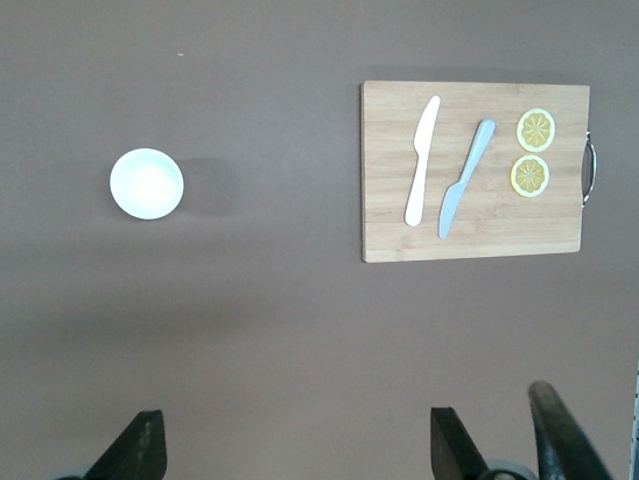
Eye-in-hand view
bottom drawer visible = False
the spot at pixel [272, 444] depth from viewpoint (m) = 0.644
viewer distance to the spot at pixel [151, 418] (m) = 0.144
